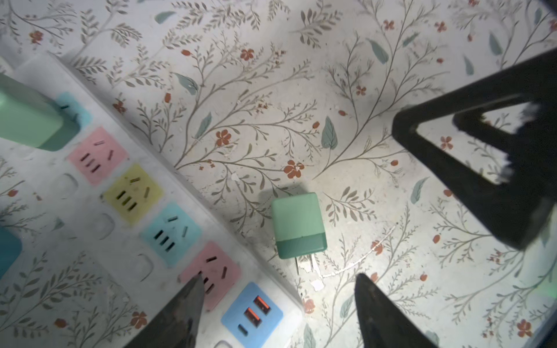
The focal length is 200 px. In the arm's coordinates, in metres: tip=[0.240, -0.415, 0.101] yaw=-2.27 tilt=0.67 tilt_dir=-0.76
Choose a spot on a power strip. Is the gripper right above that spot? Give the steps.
Power strip: pixel (133, 232)
Going straight down, the gripper lands at: (272, 253)
Error right in the image ≈ -0.105 m
Error up in the image ≈ 0.020 m
Image right, in the arm's axes = (cos(yaw), sin(yaw)) = (cos(-2.27), sin(-2.27)) = (-0.644, -0.765)
Image up, in the arm's axes = (-sin(yaw), cos(yaw)) = (0.765, -0.644)
Move = error right × image right + error up × image up = -0.105 × (-0.644, -0.765) + 0.020 × (0.765, -0.644) = (0.083, 0.067) m
New position = tip + move = (0.240, -0.415) + (0.083, 0.067) = (0.323, -0.348) m
Distance to move = √(0.083² + 0.067²) = 0.107 m
Lined up (within 0.02 m)? 0.107 ≥ 0.02, so no
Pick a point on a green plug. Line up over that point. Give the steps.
Green plug: pixel (296, 222)
Going straight down, the gripper lands at: (272, 253)
Error right in the image ≈ 0.020 m
Error up in the image ≈ 0.026 m
Image right, in the arm's axes = (cos(yaw), sin(yaw)) = (cos(-2.27), sin(-2.27)) = (-0.644, -0.765)
Image up, in the arm's axes = (-sin(yaw), cos(yaw)) = (0.765, -0.644)
Move = error right × image right + error up × image up = 0.020 × (-0.644, -0.765) + 0.026 × (0.765, -0.644) = (0.007, -0.032) m
New position = tip + move = (0.240, -0.415) + (0.007, -0.032) = (0.247, -0.447) m
Distance to move = √(0.007² + (-0.032)²) = 0.033 m
Lined up already (within 0.02 m)? 0.033 ≥ 0.02, so no
